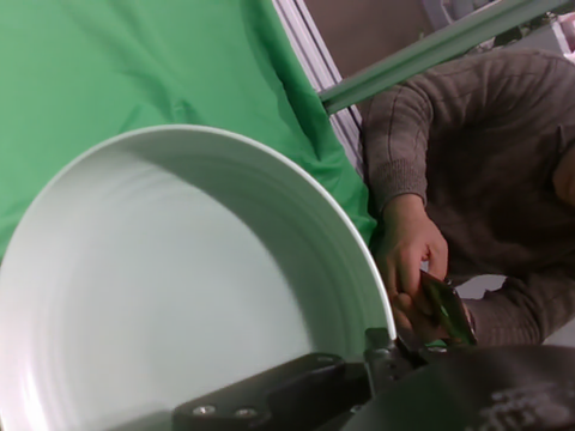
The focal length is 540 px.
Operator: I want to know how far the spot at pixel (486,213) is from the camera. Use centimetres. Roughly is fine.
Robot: approx. 98 cm
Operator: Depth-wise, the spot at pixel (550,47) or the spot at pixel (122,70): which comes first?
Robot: the spot at pixel (122,70)
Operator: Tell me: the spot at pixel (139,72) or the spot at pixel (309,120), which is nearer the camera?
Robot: the spot at pixel (139,72)
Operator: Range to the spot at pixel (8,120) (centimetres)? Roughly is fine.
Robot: approx. 42 cm
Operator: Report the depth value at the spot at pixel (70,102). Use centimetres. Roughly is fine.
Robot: approx. 46 cm
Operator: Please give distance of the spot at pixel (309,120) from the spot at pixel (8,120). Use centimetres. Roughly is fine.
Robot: approx. 37 cm
